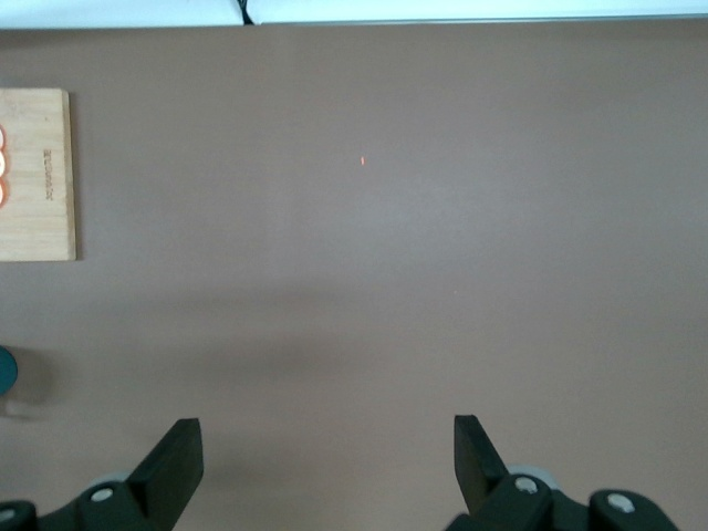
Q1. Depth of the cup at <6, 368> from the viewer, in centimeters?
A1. 60.7 centimeters

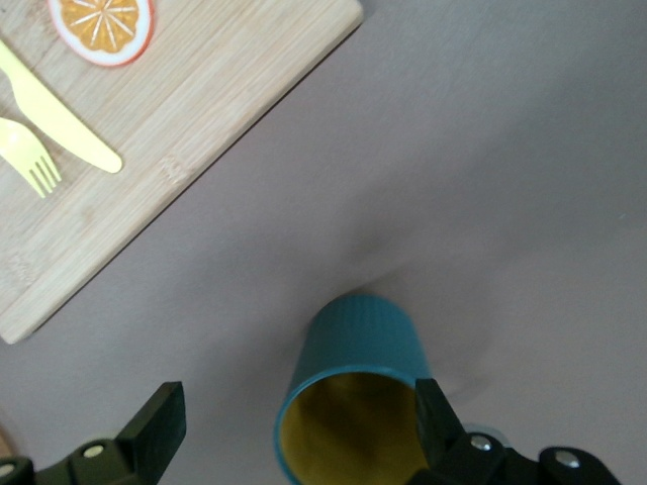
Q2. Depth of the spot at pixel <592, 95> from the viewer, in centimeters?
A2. 22.1 centimeters

